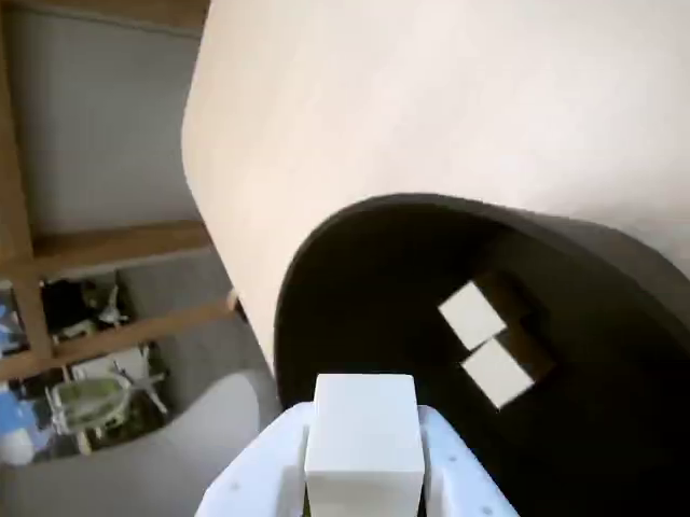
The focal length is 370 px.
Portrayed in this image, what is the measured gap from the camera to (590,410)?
155mm

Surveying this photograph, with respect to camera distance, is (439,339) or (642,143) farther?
(439,339)

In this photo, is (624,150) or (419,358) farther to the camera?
(419,358)

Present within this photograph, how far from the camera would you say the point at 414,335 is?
197 millimetres

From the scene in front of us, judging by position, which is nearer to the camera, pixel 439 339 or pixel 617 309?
pixel 617 309

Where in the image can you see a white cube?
[363, 436]

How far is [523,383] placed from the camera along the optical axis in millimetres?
159

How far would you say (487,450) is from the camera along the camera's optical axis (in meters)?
0.180

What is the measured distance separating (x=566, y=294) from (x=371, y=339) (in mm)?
86

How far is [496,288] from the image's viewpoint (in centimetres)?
16.6

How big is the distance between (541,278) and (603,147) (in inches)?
2.14

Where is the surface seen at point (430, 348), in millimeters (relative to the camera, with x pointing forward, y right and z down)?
(200, 62, 35)

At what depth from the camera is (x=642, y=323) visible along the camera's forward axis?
135mm

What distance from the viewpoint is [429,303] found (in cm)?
19.3

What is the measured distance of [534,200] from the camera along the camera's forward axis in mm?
161

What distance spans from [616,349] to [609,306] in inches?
0.68

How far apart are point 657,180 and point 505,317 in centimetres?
7.1

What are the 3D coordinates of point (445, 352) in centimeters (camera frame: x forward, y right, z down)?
(20.0, 7.0, 3.7)
